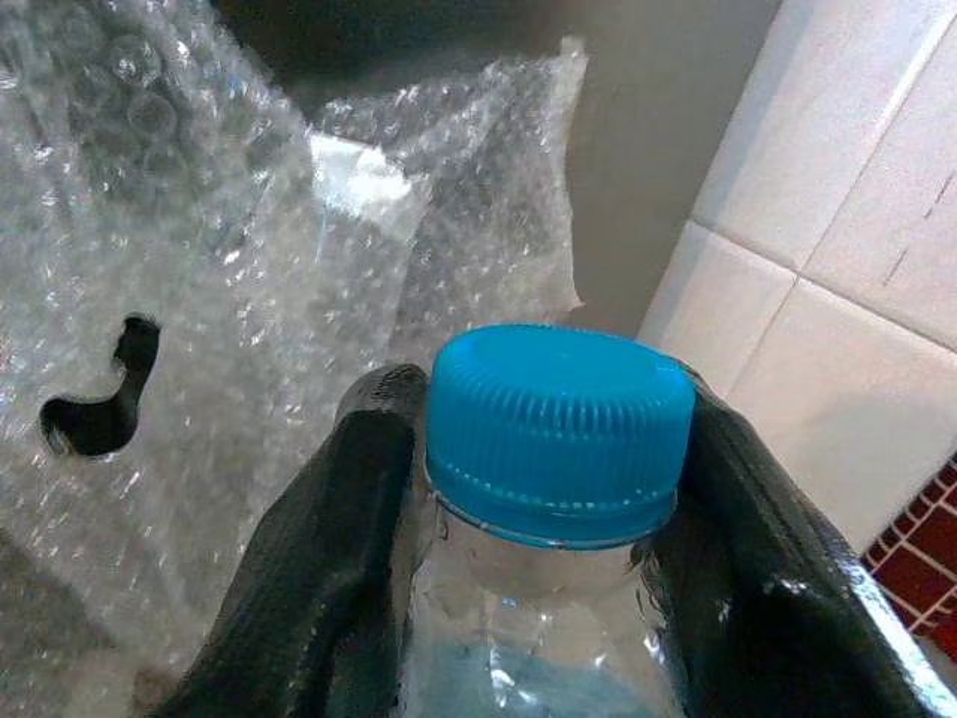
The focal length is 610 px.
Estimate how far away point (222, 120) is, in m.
0.14
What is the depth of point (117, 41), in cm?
12.2
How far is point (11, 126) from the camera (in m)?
0.12
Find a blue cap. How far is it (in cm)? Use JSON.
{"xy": [557, 427], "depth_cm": 5.9}
